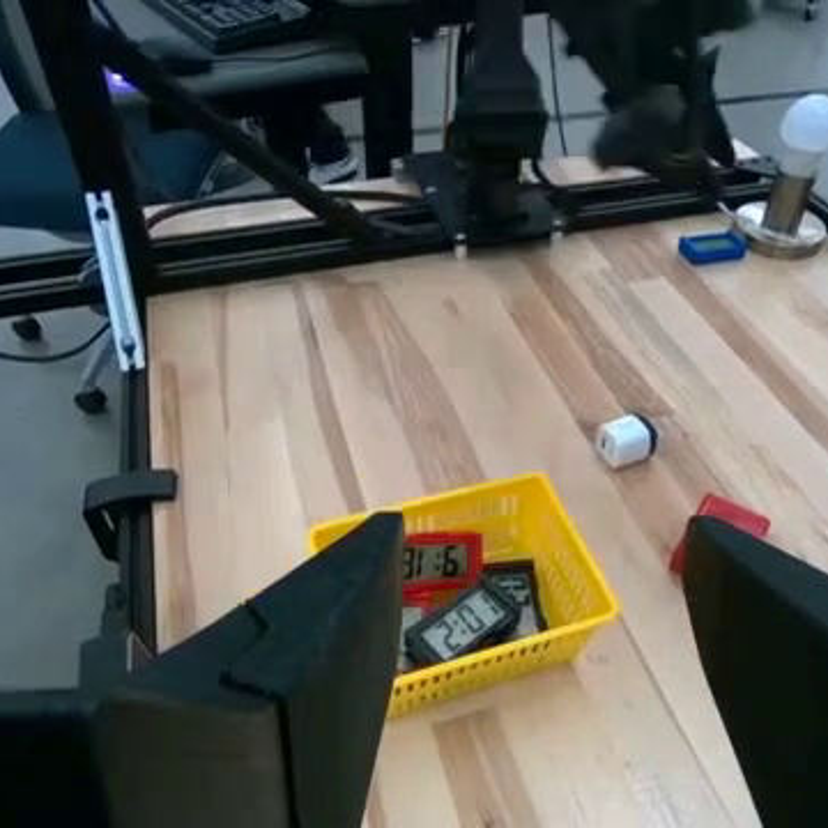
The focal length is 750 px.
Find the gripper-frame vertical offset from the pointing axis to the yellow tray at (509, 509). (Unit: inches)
down: 7 in
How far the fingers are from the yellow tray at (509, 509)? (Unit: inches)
~15 in
